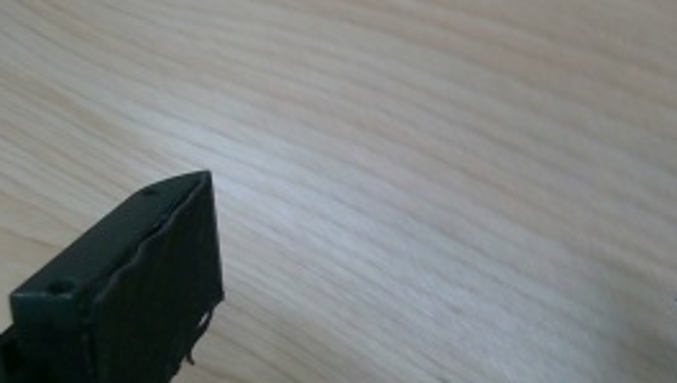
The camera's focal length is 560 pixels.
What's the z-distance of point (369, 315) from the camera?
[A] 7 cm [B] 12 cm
B
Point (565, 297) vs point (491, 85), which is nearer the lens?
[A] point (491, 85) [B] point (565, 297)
B
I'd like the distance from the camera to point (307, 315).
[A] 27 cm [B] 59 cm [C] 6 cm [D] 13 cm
D
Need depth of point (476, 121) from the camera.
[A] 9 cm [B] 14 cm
B
